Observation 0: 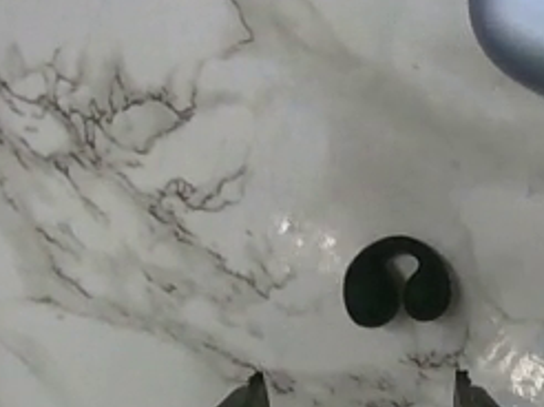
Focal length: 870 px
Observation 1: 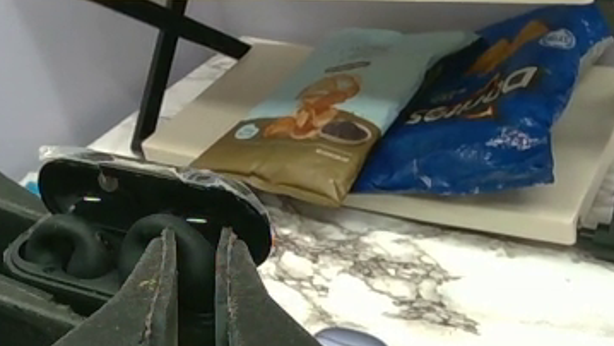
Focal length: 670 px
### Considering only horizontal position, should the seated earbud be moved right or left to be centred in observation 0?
left

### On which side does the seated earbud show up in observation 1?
left

